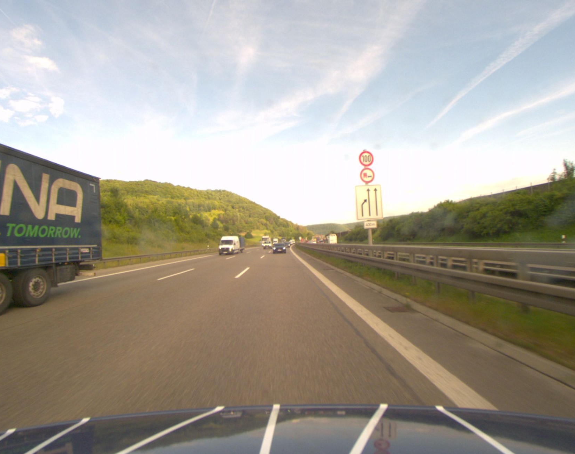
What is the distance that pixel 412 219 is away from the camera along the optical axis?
62.9m

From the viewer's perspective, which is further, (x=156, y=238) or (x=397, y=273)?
(x=156, y=238)

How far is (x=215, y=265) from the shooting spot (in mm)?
22994

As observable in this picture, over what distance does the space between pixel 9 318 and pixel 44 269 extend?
1457mm

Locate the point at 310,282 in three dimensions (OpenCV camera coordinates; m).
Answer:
(0.89, 2.20, 12.28)

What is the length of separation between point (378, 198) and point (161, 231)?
5248 centimetres

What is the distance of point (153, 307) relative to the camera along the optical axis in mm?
8231

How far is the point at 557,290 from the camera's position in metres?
5.67

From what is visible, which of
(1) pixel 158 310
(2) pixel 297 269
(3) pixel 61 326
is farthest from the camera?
(2) pixel 297 269

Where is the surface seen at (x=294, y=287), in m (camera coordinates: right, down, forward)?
(0.24, 2.17, 11.17)

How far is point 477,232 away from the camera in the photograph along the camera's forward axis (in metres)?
42.3

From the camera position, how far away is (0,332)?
606 centimetres

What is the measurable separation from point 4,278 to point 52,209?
2.33m

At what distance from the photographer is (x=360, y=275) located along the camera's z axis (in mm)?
11969

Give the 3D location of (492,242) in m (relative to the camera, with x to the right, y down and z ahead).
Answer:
(23.45, 1.89, 37.12)

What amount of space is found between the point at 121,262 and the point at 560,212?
41.6 meters

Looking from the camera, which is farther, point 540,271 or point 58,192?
point 58,192

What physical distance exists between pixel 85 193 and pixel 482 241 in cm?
4216

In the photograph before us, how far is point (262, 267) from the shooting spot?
66.3 feet

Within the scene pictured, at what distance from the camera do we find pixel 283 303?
333 inches

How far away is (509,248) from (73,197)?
3430 centimetres

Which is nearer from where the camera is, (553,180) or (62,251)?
(62,251)

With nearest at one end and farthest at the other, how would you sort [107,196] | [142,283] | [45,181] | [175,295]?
1. [45,181]
2. [175,295]
3. [142,283]
4. [107,196]
